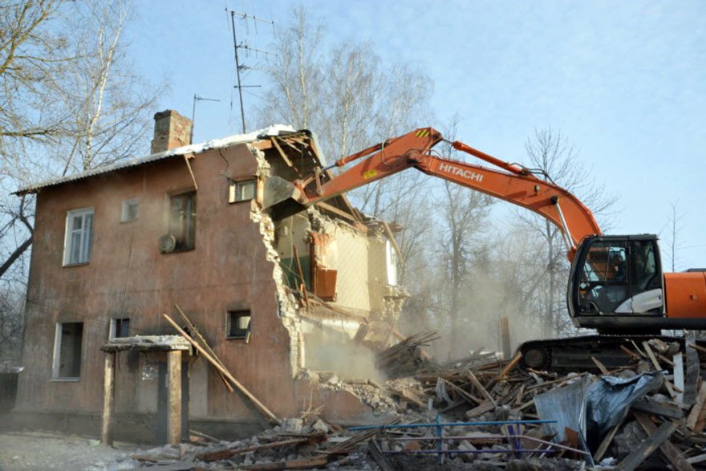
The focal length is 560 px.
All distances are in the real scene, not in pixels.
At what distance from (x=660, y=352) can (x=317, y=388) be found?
21.1 feet

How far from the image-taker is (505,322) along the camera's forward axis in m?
15.6

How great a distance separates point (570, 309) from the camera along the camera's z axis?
10.4m

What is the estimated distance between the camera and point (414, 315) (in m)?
29.2

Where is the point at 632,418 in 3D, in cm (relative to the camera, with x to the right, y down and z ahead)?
(407, 267, 816)

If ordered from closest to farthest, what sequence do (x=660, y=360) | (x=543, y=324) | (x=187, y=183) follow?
(x=660, y=360) → (x=187, y=183) → (x=543, y=324)

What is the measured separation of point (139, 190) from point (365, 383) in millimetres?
8032

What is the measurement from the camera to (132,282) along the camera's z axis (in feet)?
47.2

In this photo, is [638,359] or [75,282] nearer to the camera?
[638,359]

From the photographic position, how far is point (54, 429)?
14.8 meters

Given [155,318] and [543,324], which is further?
[543,324]

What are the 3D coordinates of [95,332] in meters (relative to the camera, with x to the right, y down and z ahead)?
(-6.79, 2.56, 14.78)

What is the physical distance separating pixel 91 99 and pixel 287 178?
11334 millimetres

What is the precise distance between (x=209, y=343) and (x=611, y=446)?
8.51 m

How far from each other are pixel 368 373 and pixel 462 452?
6411 millimetres

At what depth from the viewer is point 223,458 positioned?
384 inches

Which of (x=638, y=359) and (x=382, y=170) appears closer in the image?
(x=638, y=359)

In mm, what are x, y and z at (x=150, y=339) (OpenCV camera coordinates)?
(-4374, 2252, 12086)

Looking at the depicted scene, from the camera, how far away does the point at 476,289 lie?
31.2 m

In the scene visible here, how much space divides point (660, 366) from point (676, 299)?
47.4 inches

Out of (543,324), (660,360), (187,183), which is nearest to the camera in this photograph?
(660,360)

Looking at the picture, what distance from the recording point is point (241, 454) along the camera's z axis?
31.9ft

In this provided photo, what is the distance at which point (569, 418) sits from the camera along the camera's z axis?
8047 millimetres
